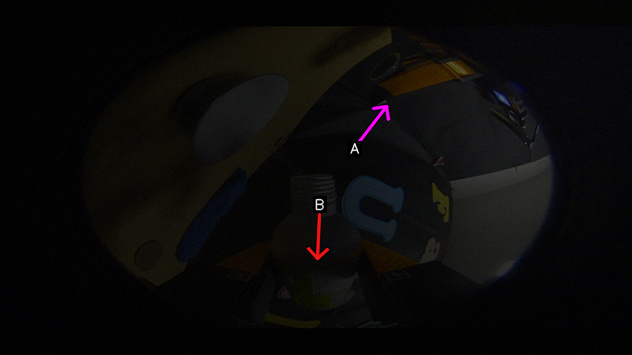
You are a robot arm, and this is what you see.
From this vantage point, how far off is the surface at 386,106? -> 22.5 inches.
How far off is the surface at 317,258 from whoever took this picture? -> 3.0 inches.
